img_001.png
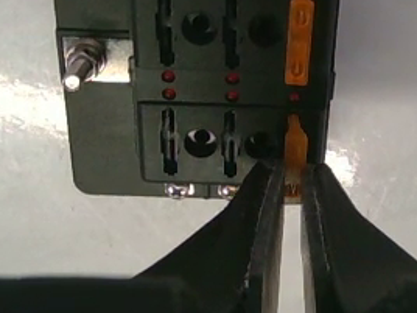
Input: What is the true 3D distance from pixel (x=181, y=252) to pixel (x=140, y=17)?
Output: ~6.7 cm
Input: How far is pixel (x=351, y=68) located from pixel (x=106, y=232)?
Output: ~9.1 cm
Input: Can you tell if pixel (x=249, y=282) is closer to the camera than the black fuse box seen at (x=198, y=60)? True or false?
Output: True
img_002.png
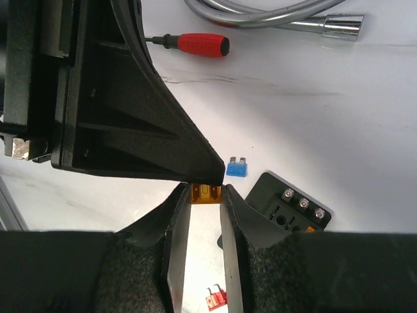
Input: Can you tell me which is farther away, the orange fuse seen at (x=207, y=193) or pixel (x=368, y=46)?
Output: Pixel (x=368, y=46)
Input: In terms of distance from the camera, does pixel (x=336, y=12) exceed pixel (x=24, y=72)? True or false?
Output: True
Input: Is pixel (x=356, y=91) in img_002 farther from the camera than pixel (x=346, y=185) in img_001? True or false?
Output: True
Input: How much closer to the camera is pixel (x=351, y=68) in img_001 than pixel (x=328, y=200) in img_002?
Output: 6.3 cm
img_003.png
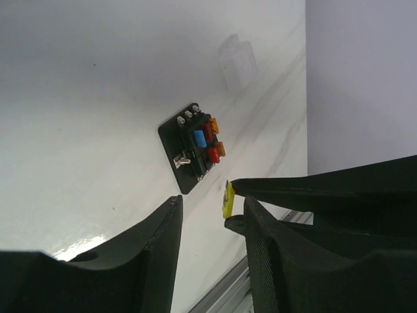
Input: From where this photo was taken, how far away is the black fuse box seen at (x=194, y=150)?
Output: ~31.7 cm
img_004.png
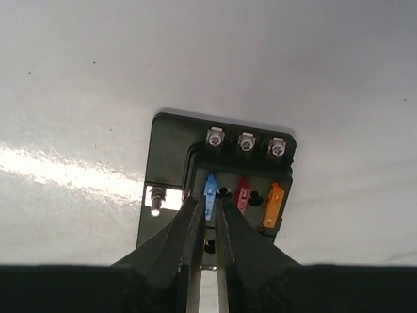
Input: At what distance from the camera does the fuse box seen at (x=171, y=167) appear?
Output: ~18.3 cm
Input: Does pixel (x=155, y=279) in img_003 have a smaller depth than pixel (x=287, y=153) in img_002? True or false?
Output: True
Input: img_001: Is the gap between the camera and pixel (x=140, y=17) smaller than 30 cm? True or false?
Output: True
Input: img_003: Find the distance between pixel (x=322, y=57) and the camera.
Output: ~70.1 cm
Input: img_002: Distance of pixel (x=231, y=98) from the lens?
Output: ~26.9 cm
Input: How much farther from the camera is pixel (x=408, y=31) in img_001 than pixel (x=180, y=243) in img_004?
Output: 5.9 cm
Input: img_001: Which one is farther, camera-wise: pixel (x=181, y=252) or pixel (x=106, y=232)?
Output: Pixel (x=106, y=232)
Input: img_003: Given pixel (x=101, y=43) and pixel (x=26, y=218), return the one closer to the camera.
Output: Pixel (x=26, y=218)
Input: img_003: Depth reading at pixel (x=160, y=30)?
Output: ~29.5 cm
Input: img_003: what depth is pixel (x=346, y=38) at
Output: ~67.0 cm
